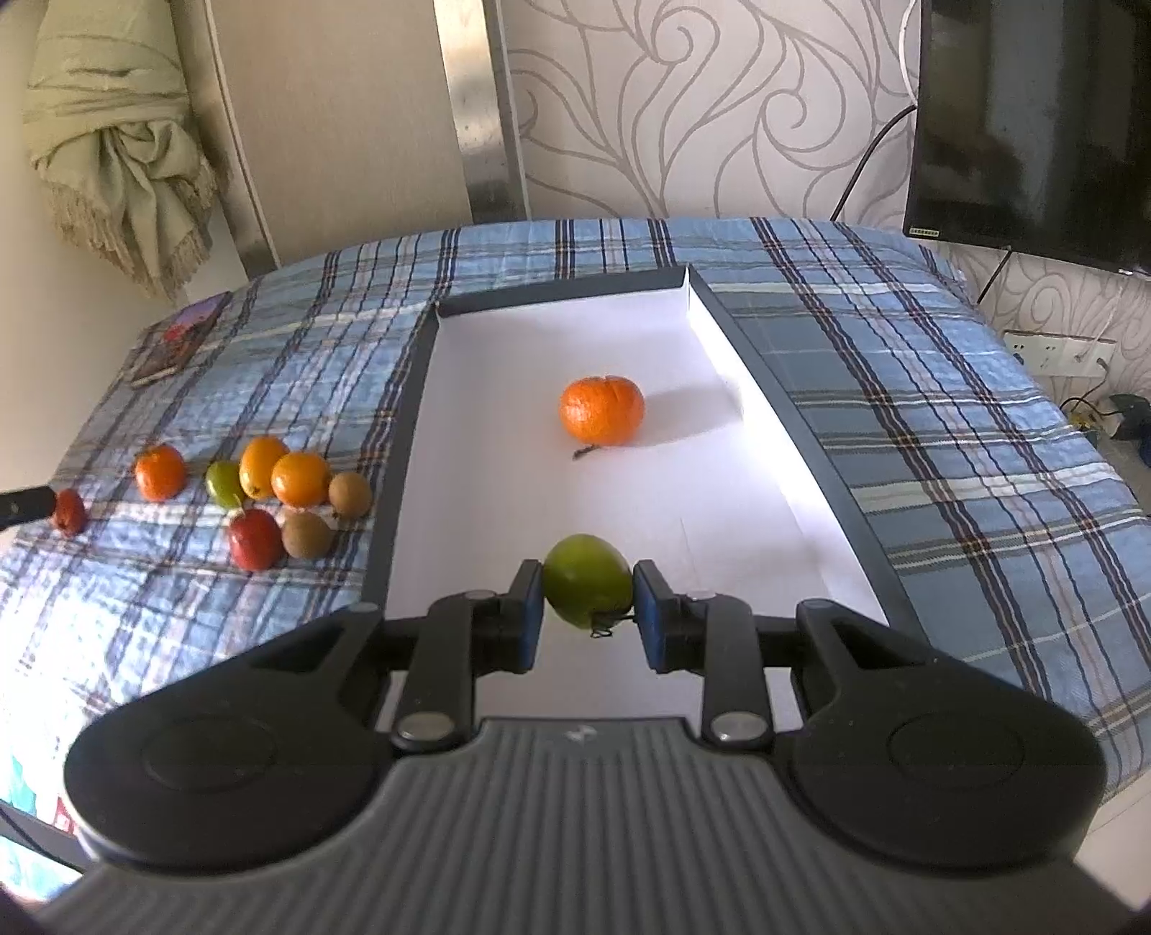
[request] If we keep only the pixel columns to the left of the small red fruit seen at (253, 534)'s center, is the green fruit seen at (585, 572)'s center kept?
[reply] no
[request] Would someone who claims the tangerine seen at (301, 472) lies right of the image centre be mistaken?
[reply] yes
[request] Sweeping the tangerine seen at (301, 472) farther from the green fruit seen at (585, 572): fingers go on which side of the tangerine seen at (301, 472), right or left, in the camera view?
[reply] right
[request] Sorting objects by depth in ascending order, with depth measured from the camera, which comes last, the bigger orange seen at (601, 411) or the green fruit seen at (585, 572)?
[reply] the bigger orange
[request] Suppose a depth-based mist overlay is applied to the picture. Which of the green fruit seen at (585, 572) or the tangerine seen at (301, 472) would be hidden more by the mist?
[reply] the tangerine
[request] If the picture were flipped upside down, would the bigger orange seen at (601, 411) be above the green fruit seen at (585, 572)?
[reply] no
